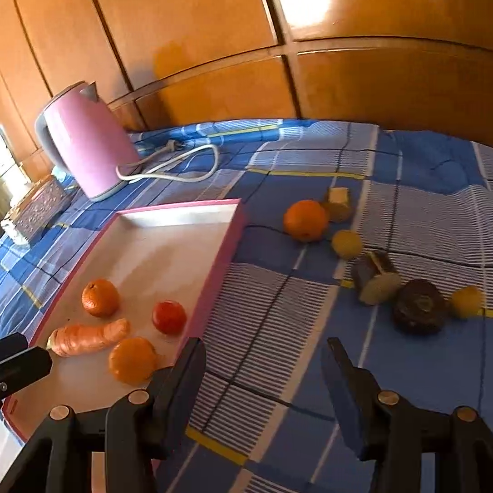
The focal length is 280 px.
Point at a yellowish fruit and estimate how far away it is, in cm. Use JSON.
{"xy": [345, 241], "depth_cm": 23.3}
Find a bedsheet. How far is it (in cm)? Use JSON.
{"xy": [264, 465], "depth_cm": 13.9}
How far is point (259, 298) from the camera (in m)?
0.231
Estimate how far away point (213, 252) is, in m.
0.279
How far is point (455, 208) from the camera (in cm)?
24.5
